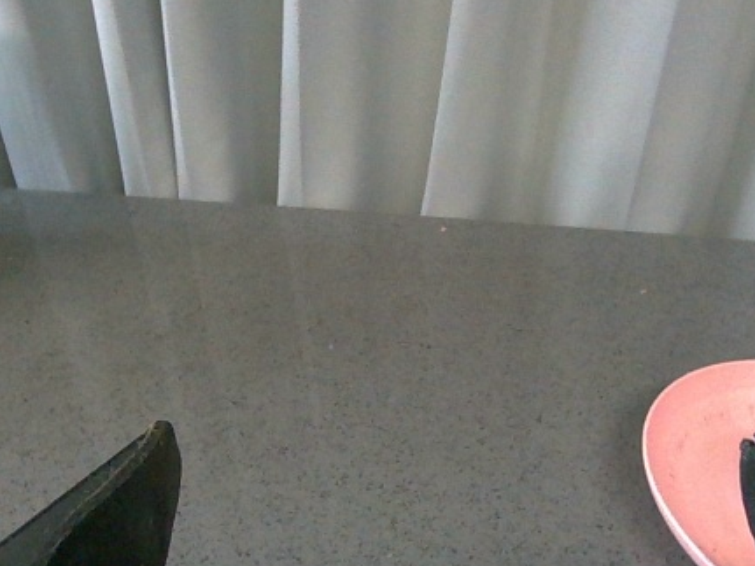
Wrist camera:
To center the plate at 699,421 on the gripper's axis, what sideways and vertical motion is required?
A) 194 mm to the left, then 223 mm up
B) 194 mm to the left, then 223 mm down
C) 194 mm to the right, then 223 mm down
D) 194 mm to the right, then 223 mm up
C)
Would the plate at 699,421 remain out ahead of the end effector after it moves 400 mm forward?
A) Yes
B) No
B)
